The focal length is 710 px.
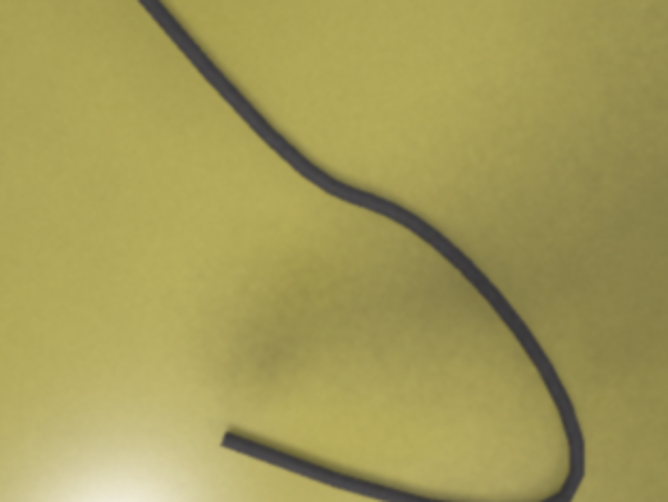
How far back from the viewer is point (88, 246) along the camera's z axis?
9.29 inches

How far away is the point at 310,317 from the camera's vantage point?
0.238m

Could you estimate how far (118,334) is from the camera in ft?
0.773

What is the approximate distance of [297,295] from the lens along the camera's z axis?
238mm

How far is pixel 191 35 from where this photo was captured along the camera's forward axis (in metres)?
0.240

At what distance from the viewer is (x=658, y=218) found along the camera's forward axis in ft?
0.802
